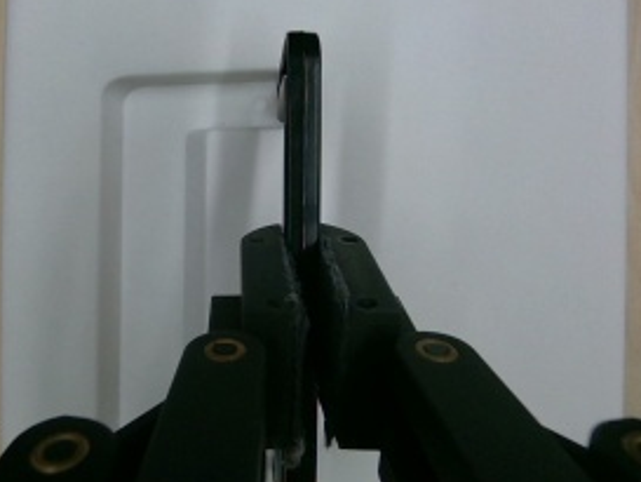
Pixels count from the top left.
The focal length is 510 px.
In this picture, how far from the camera is the spot at pixel [198, 452]?
a: 54 millimetres
b: 29 millimetres
a
Depth-wise, which is further back, the spot at pixel [632, 316] or the spot at pixel [466, 412]?
a: the spot at pixel [632, 316]
b: the spot at pixel [466, 412]
a
How far into the scene is the spot at pixel [36, 443], counting from the camera?
a: 38 millimetres
b: 54 millimetres
b
What's the as-the-crow-flies distance from the spot at pixel [632, 316] to the spot at pixel [36, 443]?
a: 324 millimetres
b: 615 millimetres
c: 171 millimetres
a
Estimate how far from the lens the spot at pixel [71, 466] is.
a: 104 millimetres
b: 52 millimetres
b
I need the actual distance from the spot at pixel [198, 452] to the spot at pixel [210, 365], not the on-screen one. Give it in mm.
16 millimetres
So how far away from us is the spot at pixel [210, 365] in this picture?
a: 106 millimetres
b: 69 millimetres
b
